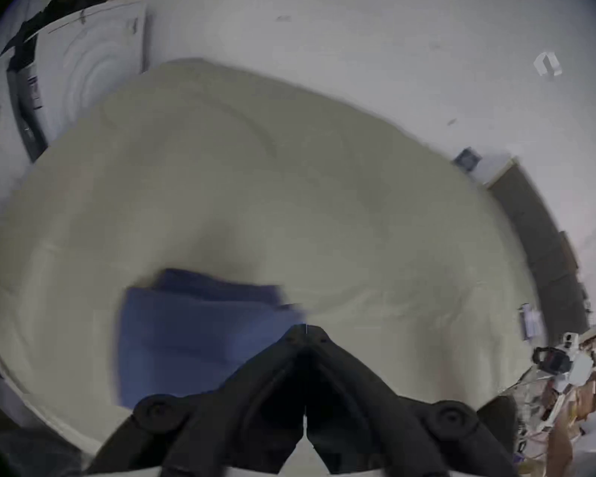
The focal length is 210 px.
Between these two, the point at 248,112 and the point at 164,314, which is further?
the point at 248,112

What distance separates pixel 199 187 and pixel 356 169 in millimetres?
379

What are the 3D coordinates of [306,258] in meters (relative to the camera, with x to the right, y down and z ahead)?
(0.012, 0.031, 0.331)

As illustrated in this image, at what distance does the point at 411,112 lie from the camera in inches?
32.91

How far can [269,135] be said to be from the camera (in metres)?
0.473

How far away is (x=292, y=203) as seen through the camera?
37.9 centimetres

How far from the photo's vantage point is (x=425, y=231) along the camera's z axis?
48.3 cm

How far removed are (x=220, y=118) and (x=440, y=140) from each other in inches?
44.25

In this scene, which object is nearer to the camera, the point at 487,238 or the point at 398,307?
the point at 398,307

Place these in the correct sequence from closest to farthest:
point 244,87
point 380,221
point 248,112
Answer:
point 380,221
point 248,112
point 244,87

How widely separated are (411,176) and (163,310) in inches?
28.94

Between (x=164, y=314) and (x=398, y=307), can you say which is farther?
(x=398, y=307)

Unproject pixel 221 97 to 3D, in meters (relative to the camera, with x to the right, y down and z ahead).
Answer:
(-0.233, -0.419, 0.520)

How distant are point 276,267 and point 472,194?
3.441 feet

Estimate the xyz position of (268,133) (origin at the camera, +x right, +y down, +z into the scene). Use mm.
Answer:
(-74, -255, 475)

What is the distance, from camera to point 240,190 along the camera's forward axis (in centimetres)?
36.0

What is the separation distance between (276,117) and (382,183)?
0.345 metres

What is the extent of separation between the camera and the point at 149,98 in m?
0.434

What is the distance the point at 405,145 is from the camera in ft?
2.544

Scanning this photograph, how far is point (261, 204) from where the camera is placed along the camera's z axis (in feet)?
1.174

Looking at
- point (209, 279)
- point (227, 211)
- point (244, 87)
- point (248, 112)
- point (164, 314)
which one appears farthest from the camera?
point (244, 87)

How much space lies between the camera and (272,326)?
25.6cm

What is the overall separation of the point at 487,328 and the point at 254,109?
0.904m
